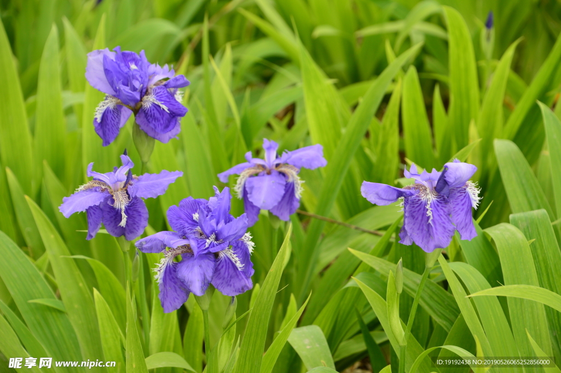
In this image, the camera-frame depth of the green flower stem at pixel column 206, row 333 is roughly 17.8 in.
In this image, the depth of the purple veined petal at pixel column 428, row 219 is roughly 17.5 in.
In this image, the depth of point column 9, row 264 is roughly 22.4 in.
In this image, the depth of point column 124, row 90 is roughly 19.5 in.
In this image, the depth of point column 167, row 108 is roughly 20.0 in.
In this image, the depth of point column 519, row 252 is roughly 21.0 in.
